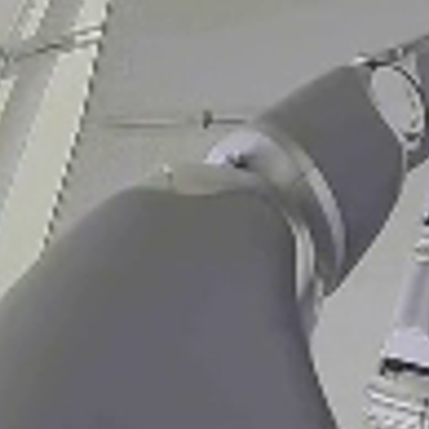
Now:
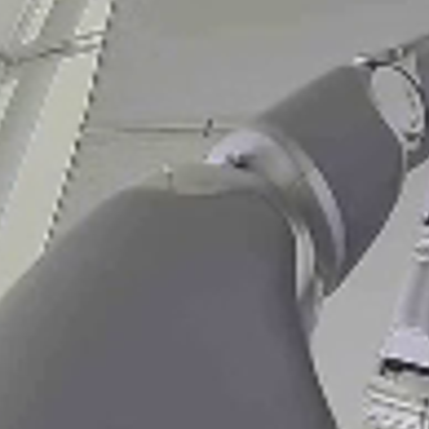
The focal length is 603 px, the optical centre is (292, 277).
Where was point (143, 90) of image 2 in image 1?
[142, 84]
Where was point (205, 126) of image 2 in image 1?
[204, 119]
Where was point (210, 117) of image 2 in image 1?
[208, 110]
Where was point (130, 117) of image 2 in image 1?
[129, 113]
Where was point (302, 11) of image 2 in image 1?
[301, 2]
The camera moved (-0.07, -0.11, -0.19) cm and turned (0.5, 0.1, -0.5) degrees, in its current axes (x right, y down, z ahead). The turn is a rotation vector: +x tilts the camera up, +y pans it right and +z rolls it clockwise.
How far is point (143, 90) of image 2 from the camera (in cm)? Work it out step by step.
In image 1: (142, 84)
Lens distortion: too large to triangulate
Estimated depth ~ 126.8 cm
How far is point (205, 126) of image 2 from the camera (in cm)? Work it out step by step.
In image 1: (204, 119)
Lens distortion: too large to triangulate
Estimated depth ~ 117.3 cm
